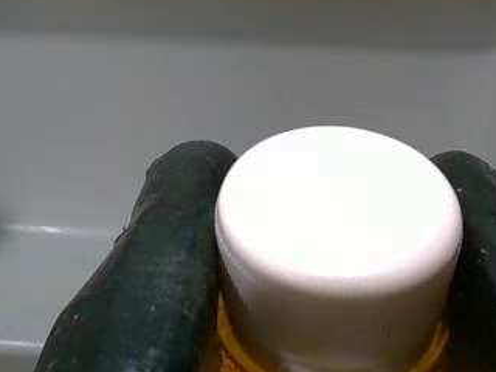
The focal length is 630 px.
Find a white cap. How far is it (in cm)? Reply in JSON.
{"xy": [338, 222], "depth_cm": 7.0}
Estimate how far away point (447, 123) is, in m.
0.221
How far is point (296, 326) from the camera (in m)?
0.067
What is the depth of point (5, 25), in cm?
21.7
